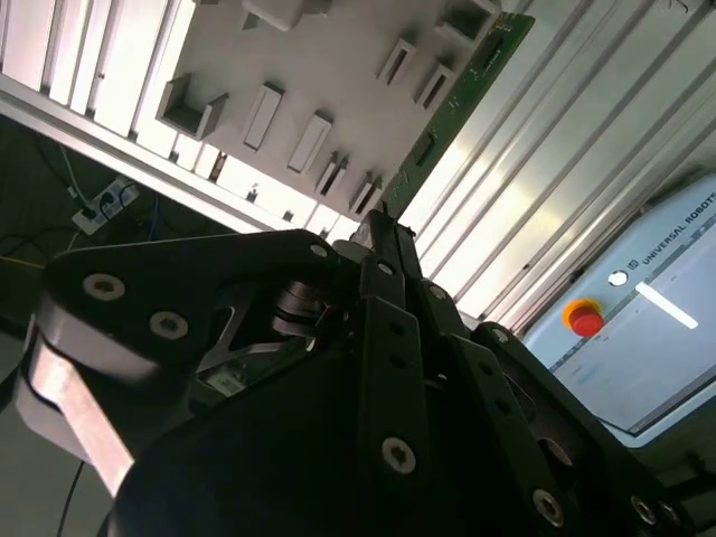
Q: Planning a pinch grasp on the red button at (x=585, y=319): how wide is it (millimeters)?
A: Just about 31 mm.
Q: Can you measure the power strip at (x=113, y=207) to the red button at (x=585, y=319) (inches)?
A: Just about 52.1 in.
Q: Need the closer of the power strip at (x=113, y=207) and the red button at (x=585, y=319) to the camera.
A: I'd say the red button.
